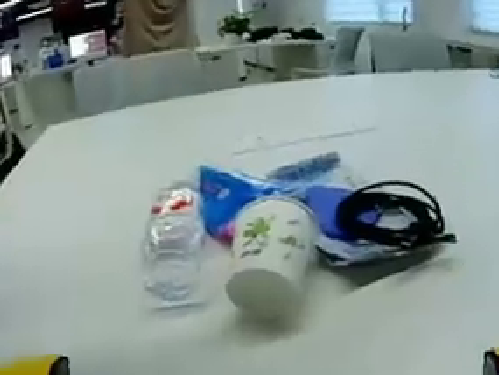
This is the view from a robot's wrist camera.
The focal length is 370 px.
Seen from the camera, the paper cup near <275, 226> lies at a depth of twenty-eight centimetres.
Along its longest axis, the paper cup near <275, 226> measures ten centimetres.
